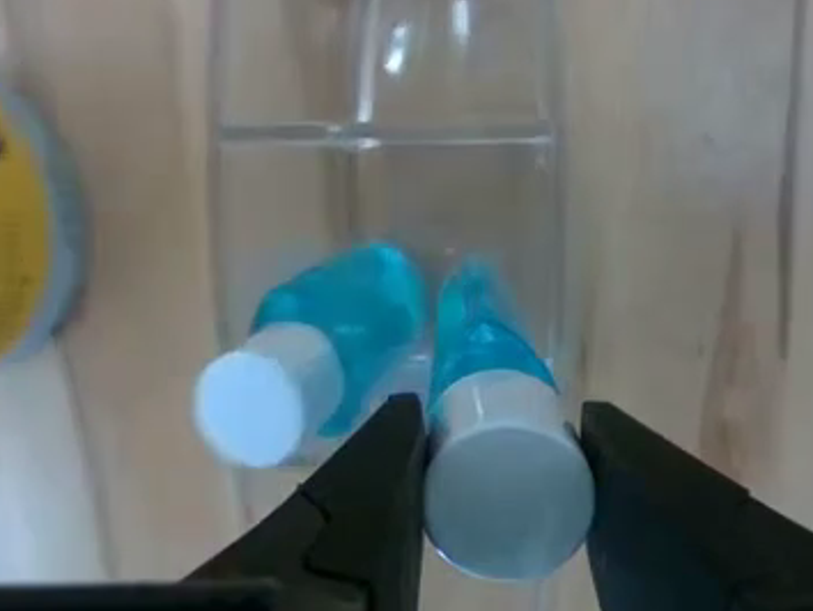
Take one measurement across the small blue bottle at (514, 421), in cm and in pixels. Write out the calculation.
Real size ≈ 1.8 cm
Endpoints: (430, 421), (566, 421)
Size in the image = 566 - 430 = 136 px
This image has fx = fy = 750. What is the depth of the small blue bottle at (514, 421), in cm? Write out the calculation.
Distance from the camera = focal length · real size / size in the image = 750 · 1.8 / 136 = 9.9 cm
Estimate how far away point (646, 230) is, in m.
0.205
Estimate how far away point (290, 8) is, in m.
0.210
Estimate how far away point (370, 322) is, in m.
0.166
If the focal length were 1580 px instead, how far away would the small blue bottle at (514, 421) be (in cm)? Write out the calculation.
Distance from the camera = focal length · real size / size in the image = 1580 · 1.8 / 136 = 20.9 cm
